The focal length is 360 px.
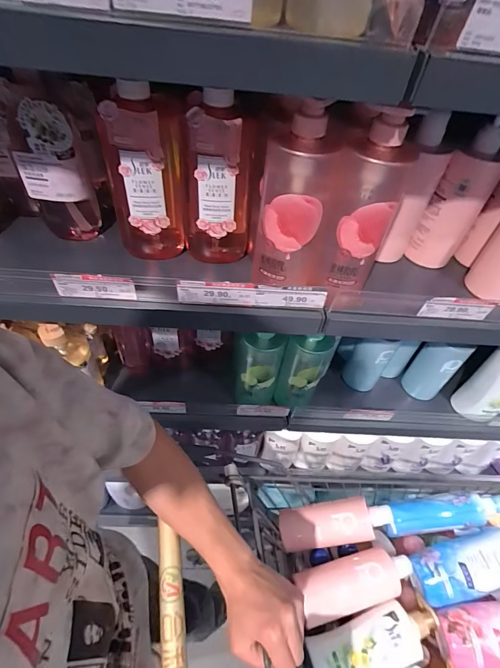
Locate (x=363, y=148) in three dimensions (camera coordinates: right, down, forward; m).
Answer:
(0.119, -0.194, 0.371)

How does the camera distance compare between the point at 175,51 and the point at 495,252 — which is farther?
the point at 495,252

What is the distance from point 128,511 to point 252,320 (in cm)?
101.6

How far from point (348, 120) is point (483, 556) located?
74.9 cm

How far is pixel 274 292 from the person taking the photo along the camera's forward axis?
1.573ft

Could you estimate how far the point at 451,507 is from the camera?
710 millimetres

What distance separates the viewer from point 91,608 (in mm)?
337

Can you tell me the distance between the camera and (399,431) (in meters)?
0.775

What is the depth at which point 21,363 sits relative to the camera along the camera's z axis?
10.75 inches

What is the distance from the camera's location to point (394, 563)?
2.156 feet

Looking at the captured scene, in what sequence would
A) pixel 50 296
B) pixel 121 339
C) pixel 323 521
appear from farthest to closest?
pixel 121 339 → pixel 323 521 → pixel 50 296

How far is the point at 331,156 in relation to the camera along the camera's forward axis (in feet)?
1.203

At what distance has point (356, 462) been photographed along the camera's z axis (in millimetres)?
984

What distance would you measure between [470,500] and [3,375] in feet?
2.693

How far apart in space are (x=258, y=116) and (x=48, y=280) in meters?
0.332

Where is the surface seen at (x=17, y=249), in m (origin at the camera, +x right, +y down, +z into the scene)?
(-0.366, -0.133, 0.558)

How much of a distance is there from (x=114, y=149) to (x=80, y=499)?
396mm

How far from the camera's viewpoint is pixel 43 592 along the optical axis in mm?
267

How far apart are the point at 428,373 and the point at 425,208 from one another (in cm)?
38.2

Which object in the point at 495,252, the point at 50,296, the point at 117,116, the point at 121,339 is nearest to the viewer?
the point at 117,116

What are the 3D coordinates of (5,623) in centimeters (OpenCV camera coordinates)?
(-15.3, 18.2, 22.3)

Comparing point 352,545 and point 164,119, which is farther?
point 352,545

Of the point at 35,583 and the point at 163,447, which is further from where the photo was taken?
the point at 163,447
